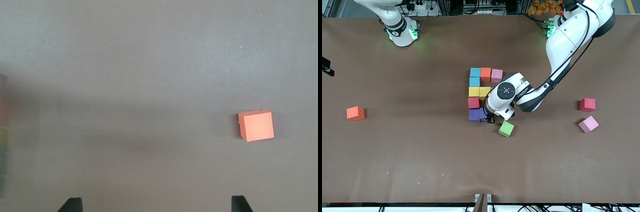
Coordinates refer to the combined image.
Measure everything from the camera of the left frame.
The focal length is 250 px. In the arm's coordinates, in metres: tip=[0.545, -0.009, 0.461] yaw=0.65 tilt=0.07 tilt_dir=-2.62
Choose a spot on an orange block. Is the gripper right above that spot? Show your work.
Orange block: at (257, 125)
Spot straight below the gripper: (181, 111)
Offset right in the image ~ 0.170 m
Offset up in the image ~ -0.024 m
Image right, in the arm's axes = (cos(yaw), sin(yaw)) = (cos(0.65), sin(0.65)) = (0.796, 0.605)
Image up, in the arm's axes = (-sin(yaw), cos(yaw)) = (-0.605, 0.796)
Move = offset right * image right + offset up * image up = 0.170 * (0.796, 0.605) + (-0.024) * (-0.605, 0.796) = (0.150, 0.084) m
New position = tip + move = (0.545, -0.009) + (0.150, 0.084) = (0.695, 0.075) m
Length of the move = sqrt(0.150**2 + 0.084**2) = 0.172 m
Lined up (within 0.02 m)? 0.172 >= 0.02, so no
